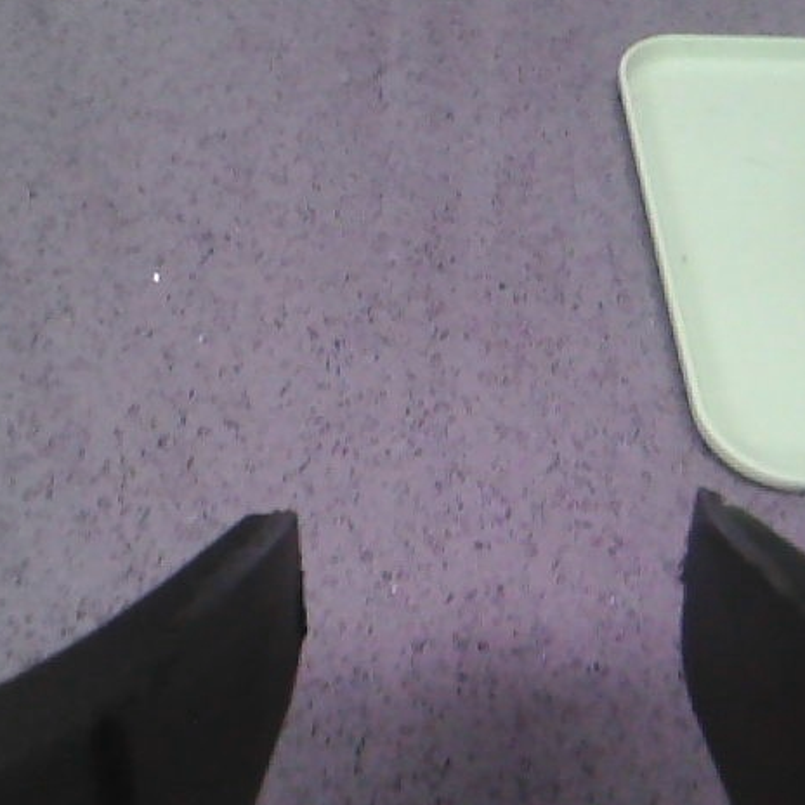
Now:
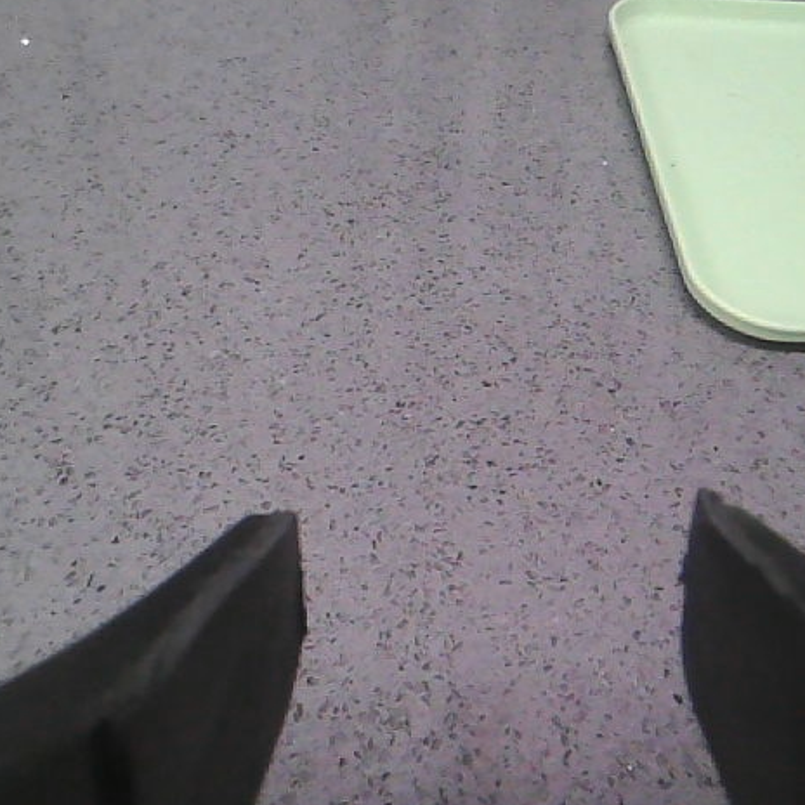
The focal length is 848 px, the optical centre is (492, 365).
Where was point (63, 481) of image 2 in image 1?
hidden
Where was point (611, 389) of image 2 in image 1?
[611, 552]
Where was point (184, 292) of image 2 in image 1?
[161, 441]
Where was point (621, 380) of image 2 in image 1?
[622, 540]
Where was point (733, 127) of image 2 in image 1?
[750, 204]
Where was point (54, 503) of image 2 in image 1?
hidden
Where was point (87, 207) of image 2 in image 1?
[59, 335]
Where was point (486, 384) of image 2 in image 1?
[478, 549]
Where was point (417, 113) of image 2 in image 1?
[410, 197]
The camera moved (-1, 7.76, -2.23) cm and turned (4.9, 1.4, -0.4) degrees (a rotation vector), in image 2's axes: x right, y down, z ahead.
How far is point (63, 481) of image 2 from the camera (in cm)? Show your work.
Match in image 1: hidden, so can't triangulate
Depth by eye ≈ 25.6 cm
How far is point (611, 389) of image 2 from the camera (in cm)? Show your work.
Match in image 1: (611, 552)
Lens distortion: small
With the camera's turn undone = (611, 552) rotated by (-4.9, -1.4, 0.4) degrees = (591, 630)
Parallax in y = 630 - 389 = 241 px
Pixels from centre = 630 - 365 = 265 px
Depth = (focal length × move down - pixels from centre × move ahead) / parallax = (848 × 7.76 - 265 × (-2.23)) / 241 = (6580.48 - (-590.95)) / 241 = 7171.43 / 241 = 29.8 cm
